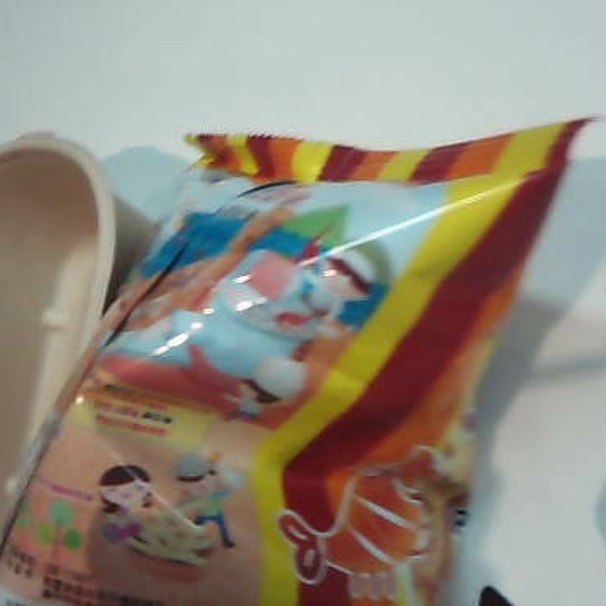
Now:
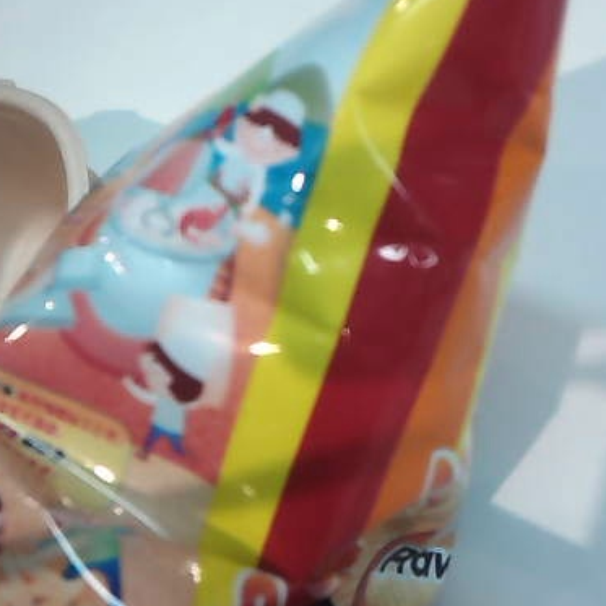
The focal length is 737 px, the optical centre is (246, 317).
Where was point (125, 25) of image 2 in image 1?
[139, 77]
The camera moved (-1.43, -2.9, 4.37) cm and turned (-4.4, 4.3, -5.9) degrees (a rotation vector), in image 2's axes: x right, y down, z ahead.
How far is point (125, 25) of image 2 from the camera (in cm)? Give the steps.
Match in image 1: (139, 77)
Lens distortion: small
With the camera's turn undone = (139, 77) rotated by (4.4, -4.3, 5.9) degrees = (107, -4)
Parallax in y = -4 - 25 = -29 px
Pixels from centre = -4 - 317 = -321 px
Depth = (focal length × move down - pixels from centre × move ahead) / parallax = (737 × (-2.9) - (-321) × 4.37) / (-29) = (-2137.3 - (-1402.77)) / (-29) = -734.53 / (-29) = 25.3 cm
